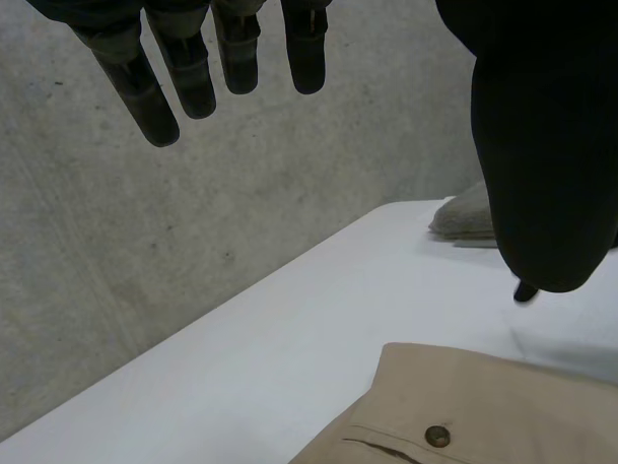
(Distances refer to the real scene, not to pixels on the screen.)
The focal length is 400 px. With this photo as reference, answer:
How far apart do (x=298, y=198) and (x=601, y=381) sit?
62.8 cm

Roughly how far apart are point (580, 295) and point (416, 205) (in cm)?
50.3

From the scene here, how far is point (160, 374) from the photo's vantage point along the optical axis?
56.7 centimetres

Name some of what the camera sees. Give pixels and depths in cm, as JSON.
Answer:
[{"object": "grey towel", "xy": [467, 215], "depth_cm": 59.6}, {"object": "trousers", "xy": [477, 411], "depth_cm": 29.2}]

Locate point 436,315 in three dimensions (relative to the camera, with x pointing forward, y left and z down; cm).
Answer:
(46.0, -14.9, 9.7)

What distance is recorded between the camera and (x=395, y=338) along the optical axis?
447 mm

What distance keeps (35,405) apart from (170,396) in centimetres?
23.0

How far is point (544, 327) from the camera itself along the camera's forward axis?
0.380 meters

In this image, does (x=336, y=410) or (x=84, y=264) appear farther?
(x=84, y=264)

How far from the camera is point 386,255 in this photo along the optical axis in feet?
2.227

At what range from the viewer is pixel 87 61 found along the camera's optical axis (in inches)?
23.57

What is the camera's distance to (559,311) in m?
0.395

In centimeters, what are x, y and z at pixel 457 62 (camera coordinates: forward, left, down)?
(120.6, -45.5, -52.0)

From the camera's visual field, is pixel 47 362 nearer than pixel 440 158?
Yes

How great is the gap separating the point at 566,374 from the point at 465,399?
0.088 m

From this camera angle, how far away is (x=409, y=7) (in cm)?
105.9

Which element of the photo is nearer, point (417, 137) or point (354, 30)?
point (354, 30)

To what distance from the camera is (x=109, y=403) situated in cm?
53.9
